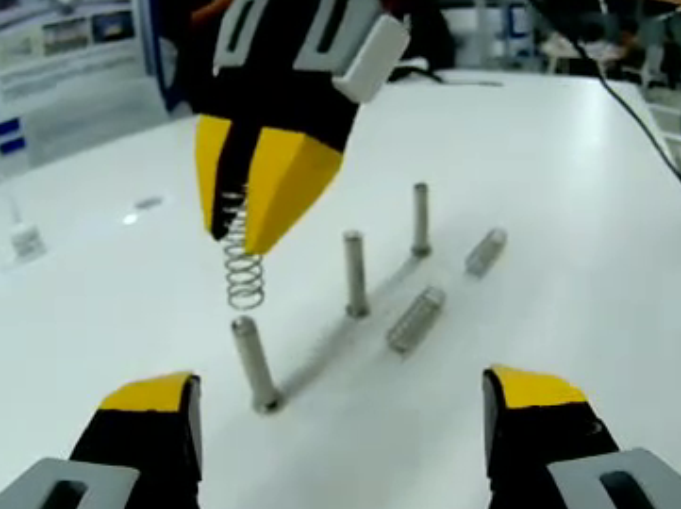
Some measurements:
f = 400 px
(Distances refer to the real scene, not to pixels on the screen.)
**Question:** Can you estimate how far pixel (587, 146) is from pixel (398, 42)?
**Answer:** I get 54.7 centimeters.

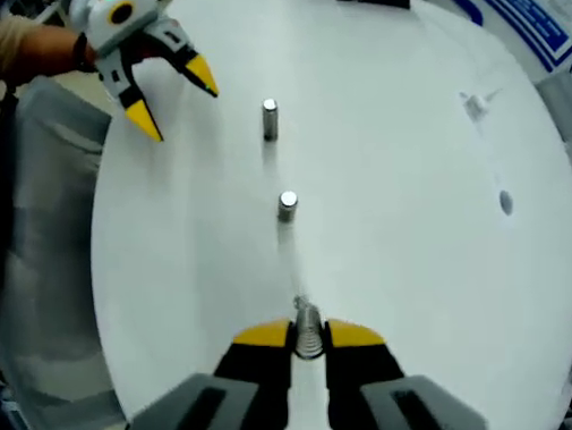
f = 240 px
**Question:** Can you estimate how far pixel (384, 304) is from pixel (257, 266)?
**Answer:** I get 13.5 centimeters.

